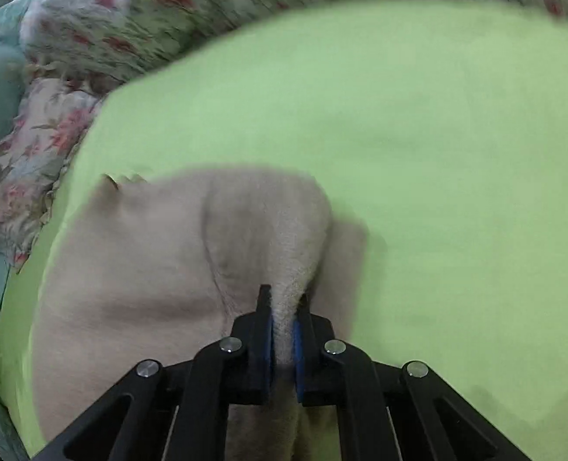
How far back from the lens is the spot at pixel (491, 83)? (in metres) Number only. 0.124
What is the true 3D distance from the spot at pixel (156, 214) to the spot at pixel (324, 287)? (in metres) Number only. 0.115
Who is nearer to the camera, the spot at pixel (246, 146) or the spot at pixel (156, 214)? spot at pixel (156, 214)
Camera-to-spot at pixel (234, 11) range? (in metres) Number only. 0.247
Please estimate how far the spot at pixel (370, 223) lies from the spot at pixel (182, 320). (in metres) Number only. 0.111
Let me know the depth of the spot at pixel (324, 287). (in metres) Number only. 0.117
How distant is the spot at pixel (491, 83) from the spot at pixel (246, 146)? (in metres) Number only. 0.189
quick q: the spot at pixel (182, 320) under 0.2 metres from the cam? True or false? true
